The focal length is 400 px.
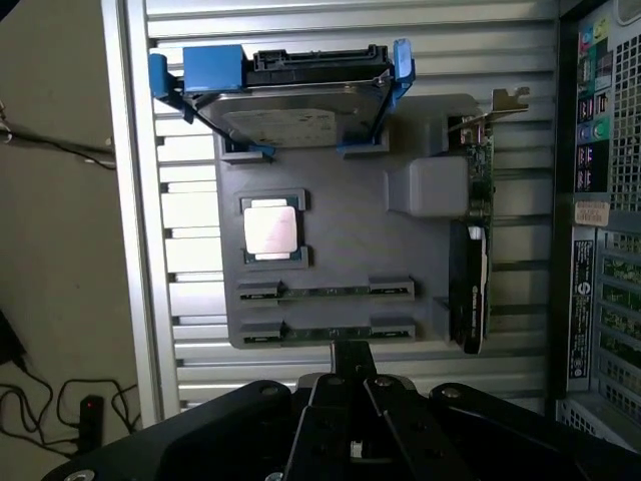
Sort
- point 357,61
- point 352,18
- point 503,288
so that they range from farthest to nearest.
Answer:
point 503,288 > point 352,18 > point 357,61

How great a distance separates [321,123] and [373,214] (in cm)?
11.2

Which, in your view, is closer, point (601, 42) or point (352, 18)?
point (601, 42)

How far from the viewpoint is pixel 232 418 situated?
3.61 inches

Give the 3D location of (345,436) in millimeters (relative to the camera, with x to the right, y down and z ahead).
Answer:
(5, 39, 80)

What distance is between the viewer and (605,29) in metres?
0.276

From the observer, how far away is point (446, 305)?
0.320m

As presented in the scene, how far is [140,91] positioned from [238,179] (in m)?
0.114

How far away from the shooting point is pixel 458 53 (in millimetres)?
325

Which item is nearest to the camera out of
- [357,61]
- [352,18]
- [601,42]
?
[357,61]

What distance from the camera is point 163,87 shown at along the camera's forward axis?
170mm

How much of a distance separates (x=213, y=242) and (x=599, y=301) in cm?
32.7

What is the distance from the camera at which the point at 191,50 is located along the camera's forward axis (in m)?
0.173

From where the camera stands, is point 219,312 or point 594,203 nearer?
point 594,203

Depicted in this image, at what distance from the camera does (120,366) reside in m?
1.270

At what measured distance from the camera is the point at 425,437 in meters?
0.080

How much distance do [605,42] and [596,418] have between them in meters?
0.279

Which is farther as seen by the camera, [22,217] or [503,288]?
[22,217]

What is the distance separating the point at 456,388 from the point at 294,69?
0.481 feet

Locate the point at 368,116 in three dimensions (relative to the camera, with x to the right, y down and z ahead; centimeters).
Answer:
(2.9, -7.6, 23.3)

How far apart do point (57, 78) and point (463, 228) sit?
1.339 metres

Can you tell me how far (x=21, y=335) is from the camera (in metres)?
1.275

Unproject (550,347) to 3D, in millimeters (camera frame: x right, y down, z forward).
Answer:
(200, 89, 339)
